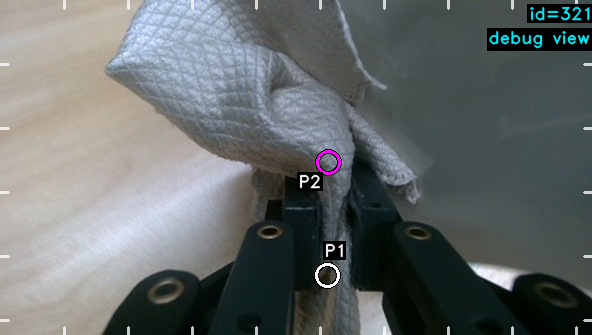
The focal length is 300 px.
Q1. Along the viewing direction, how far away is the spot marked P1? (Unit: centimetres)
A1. Approximately 8.2cm.

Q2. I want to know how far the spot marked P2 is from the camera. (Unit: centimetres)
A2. Approximately 7.7cm.

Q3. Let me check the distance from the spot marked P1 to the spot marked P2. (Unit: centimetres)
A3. Approximately 3.1cm.

